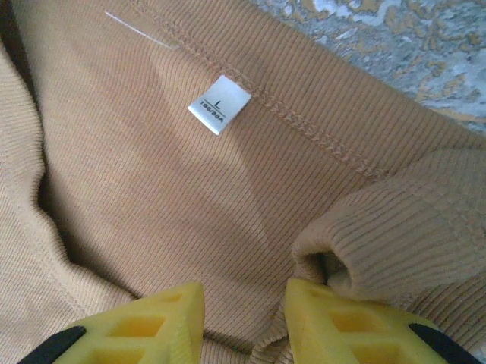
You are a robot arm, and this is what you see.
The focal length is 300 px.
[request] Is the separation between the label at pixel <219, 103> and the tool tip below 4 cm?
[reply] No.
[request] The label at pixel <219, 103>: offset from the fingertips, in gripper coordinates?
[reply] Left: 0.8 cm / up: 5.5 cm / forward: 2.0 cm.
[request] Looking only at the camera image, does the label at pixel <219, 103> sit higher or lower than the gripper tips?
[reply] Higher.
